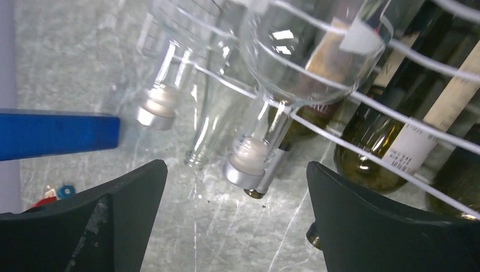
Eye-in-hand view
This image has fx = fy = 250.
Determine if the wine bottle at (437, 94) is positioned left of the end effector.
Nope.
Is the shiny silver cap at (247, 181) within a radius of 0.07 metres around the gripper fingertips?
Yep.
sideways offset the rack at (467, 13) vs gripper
Close to 16.4 centimetres right.
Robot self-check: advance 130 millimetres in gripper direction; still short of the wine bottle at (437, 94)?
Nope.
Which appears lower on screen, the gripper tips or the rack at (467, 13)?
The gripper tips are lower in the photo.
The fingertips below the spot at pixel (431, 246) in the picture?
Nope.
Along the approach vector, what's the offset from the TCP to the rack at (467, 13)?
About 9.6 centimetres, forward only.
